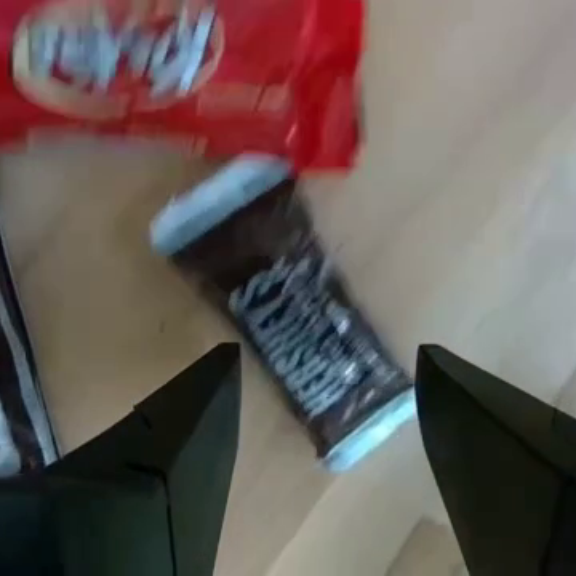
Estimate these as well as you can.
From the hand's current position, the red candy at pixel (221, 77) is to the left.
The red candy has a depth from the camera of 9 centimetres.
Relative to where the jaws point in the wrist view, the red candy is 6 centimetres up.
